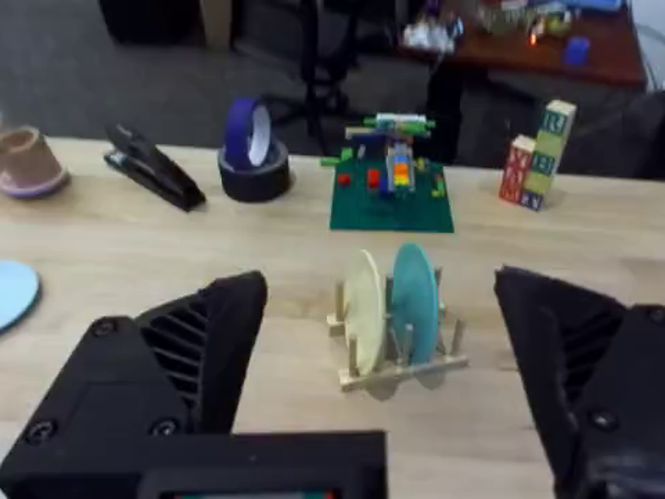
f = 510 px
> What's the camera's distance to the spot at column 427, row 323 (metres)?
0.433 metres.
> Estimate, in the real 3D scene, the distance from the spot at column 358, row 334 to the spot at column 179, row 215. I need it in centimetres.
32.0 centimetres.
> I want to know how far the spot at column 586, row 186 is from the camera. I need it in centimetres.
71.2 centimetres.
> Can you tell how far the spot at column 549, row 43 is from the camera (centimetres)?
139.0 centimetres.
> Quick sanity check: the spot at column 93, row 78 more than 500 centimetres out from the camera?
Nope.
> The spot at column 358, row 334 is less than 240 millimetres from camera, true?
Nope.
